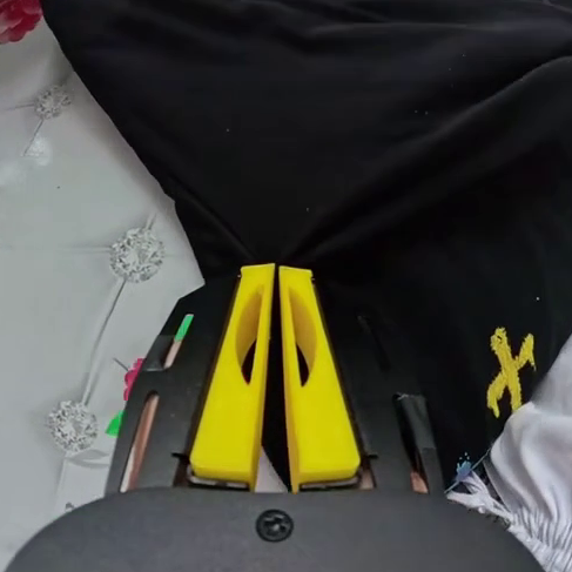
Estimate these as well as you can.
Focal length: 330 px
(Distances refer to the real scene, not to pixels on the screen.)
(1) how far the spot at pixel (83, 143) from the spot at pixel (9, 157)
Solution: ~72 millimetres
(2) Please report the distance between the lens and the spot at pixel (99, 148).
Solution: It's roughly 222 millimetres from the lens.
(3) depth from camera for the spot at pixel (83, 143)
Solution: 220 millimetres.
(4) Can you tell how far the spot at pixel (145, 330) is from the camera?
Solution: The spot at pixel (145, 330) sits about 217 millimetres away.
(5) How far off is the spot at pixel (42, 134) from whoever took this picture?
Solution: Approximately 213 millimetres.
